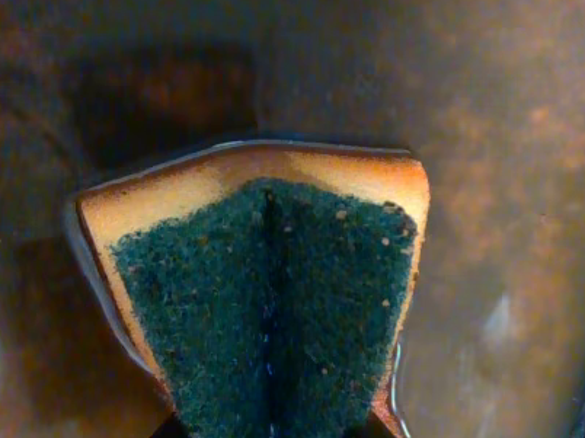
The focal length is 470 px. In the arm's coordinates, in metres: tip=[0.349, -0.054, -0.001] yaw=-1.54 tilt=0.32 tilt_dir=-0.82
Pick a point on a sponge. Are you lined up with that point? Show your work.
Sponge: pixel (269, 296)
Going straight down, the gripper lands at: (268, 411)
Gap right in the image ≈ -0.003 m
Gap up in the image ≈ 0.029 m
Image right, in the arm's axes = (cos(yaw), sin(yaw)) = (cos(-1.54), sin(-1.54)) = (0.031, -1.000)
Image up, in the arm's axes = (-sin(yaw), cos(yaw)) = (1.000, 0.031)
Move = gap right · image right + gap up · image up = -0.003 · (0.031, -1.000) + 0.029 · (1.000, 0.031) = (0.029, 0.004) m
Target = tip + move = (0.349, -0.054) + (0.029, 0.004) = (0.378, -0.050) m
Length of the move = √(0.029² + 0.004²) = 0.029 m
Lined up (within 0.02 m)? 0.029 ≥ 0.02, so no
